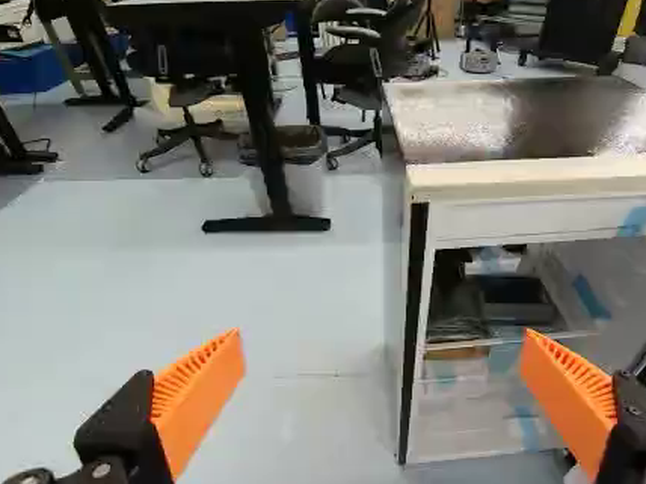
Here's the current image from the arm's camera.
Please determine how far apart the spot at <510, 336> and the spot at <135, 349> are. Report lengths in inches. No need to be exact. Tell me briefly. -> Roughly 45 inches in a straight line.
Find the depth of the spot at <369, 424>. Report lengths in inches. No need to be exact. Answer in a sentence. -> The depth is 37 inches.
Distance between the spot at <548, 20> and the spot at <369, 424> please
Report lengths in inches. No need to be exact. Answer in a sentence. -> My estimate is 163 inches.
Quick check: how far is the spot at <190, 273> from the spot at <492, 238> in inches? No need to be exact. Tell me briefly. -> Roughly 51 inches in a straight line.
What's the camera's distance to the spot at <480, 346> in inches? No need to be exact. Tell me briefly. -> 26 inches.
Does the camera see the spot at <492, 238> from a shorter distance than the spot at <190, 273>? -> yes
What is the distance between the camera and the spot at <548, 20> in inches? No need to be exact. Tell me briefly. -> 129 inches.
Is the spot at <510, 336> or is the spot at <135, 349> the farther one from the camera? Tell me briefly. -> Farther: the spot at <135, 349>
